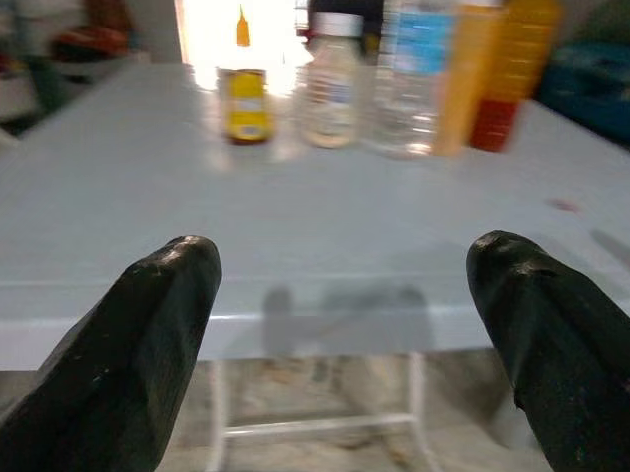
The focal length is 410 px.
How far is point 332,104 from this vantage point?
43.2 cm

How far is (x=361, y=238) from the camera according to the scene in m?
0.312

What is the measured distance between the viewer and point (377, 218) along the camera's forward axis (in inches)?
13.33

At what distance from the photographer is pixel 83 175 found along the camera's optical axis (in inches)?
15.46

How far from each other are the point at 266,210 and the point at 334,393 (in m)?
0.810

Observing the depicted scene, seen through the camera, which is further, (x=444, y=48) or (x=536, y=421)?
(x=444, y=48)

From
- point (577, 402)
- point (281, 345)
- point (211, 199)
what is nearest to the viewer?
point (577, 402)

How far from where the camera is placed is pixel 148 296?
0.070 meters

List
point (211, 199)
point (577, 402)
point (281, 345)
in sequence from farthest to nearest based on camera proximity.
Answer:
point (211, 199) > point (281, 345) > point (577, 402)

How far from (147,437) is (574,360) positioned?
0.070 metres

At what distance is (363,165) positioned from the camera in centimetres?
42.2

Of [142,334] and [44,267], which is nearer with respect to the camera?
[142,334]

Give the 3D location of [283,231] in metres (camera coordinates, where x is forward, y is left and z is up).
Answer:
(0.314, 0.024, 0.003)

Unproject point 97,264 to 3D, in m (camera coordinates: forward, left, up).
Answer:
(0.278, 0.148, -0.019)

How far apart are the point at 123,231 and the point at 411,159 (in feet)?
0.964

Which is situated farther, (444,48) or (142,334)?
(444,48)

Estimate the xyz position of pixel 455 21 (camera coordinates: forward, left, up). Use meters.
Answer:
(0.374, -0.130, 0.199)

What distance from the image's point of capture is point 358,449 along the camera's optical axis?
2.980 feet

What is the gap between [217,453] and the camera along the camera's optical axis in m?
0.848

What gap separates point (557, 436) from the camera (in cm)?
6.9

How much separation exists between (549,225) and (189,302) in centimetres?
34.2

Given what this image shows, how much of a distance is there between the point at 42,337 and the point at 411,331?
0.722ft

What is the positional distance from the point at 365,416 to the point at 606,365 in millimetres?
1025
